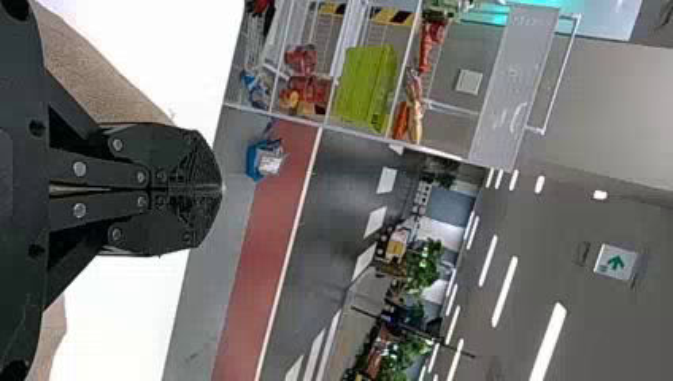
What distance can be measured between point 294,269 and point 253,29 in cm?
254.7

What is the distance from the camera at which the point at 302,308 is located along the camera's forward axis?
4.242m

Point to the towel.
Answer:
[102,67]

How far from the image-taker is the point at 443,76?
2.007 meters

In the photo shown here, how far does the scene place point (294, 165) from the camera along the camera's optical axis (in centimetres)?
294.0

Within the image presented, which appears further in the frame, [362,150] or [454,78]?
[362,150]

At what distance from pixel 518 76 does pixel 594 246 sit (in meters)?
2.702

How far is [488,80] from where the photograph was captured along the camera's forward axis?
192.5 cm

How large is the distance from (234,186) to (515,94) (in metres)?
1.614

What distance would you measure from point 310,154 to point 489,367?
193.36 inches

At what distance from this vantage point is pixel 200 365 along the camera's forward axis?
2.385 metres

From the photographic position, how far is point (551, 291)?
4.003 metres

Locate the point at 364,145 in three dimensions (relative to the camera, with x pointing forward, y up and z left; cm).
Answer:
(487.8, 62.0, -39.0)

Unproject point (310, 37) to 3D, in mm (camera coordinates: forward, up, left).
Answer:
(2191, 971, 169)

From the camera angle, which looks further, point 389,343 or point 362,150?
point 389,343

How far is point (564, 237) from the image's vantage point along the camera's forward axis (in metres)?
4.110

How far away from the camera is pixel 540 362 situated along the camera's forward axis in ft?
11.895

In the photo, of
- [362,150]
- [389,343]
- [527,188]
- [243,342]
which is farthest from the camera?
[389,343]
